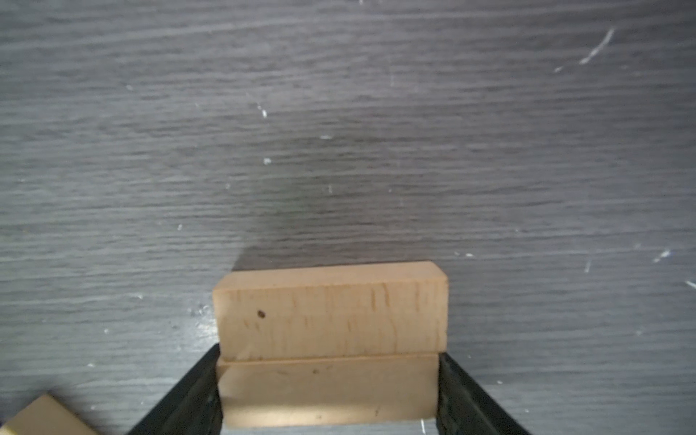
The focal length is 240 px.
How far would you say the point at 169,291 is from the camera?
0.09 metres

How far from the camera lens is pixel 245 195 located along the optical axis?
86 millimetres

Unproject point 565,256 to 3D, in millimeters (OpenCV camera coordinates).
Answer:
(83, 13, 87)

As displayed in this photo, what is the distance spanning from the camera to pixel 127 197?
0.285ft

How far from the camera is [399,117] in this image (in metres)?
0.08

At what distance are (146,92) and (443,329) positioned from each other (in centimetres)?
12.2

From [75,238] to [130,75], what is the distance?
0.196 ft

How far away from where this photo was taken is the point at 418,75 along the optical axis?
78 millimetres

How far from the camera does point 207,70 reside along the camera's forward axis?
0.08 metres

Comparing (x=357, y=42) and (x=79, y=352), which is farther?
(x=79, y=352)

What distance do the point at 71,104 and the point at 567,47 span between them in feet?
0.53

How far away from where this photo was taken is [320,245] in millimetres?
89

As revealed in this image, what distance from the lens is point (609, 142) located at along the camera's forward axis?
80 millimetres

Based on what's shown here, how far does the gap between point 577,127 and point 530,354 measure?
0.08 metres

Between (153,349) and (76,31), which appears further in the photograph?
(153,349)

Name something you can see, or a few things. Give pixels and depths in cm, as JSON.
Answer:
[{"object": "wood block tower", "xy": [331, 316], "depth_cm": 7.7}]

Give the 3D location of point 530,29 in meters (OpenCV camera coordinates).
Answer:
(0.060, -0.054, 0.075)
